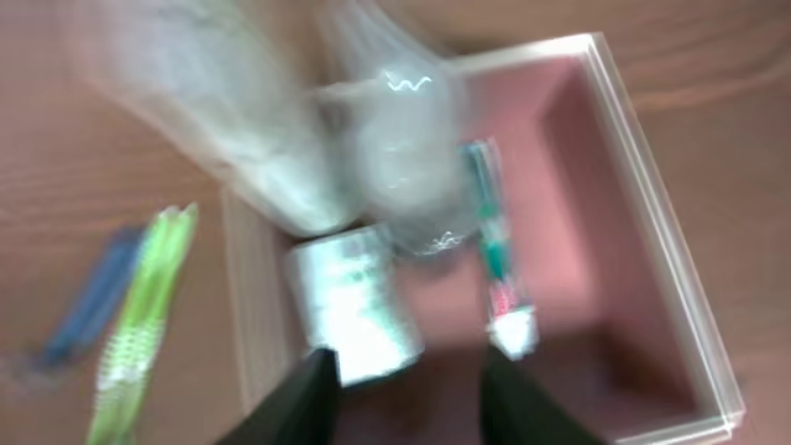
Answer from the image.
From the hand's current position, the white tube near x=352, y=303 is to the left.
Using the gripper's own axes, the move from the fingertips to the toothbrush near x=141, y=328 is 181 mm left, 117 mm down and 148 mm forward.
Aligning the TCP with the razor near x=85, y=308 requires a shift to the left.
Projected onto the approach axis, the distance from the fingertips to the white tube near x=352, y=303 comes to 121 mm.
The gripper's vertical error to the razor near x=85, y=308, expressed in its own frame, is 108 mm down.
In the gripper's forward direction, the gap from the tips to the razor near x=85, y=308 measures 158 mm.
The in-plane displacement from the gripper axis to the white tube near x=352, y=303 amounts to 26 mm left and 74 mm down.
